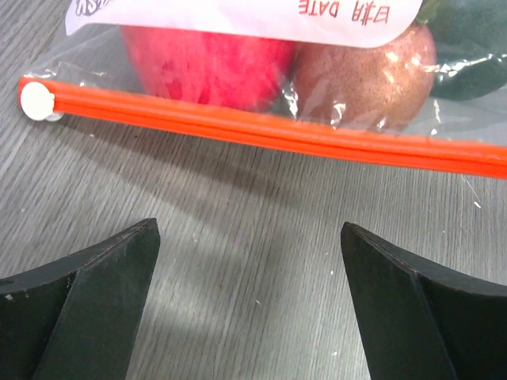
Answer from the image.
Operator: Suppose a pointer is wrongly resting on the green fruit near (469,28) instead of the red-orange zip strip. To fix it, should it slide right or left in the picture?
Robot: left
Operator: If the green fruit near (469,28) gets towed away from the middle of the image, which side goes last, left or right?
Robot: left
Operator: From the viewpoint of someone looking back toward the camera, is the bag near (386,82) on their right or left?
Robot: left
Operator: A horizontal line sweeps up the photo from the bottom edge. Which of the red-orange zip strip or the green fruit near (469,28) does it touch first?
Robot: the red-orange zip strip
